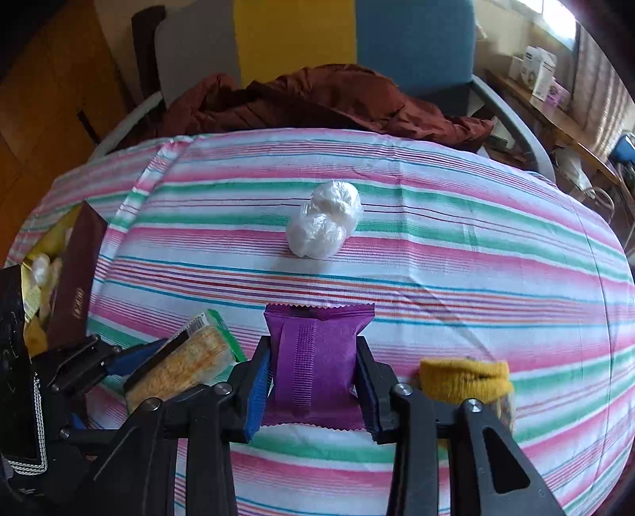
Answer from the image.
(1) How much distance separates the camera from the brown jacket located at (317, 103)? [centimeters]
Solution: 33.1
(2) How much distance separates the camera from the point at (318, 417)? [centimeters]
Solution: 8.7
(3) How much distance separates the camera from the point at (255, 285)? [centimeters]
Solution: 19.1
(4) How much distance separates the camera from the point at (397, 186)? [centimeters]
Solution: 23.7
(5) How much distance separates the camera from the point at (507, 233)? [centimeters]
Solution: 20.3
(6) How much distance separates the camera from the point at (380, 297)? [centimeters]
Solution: 18.0
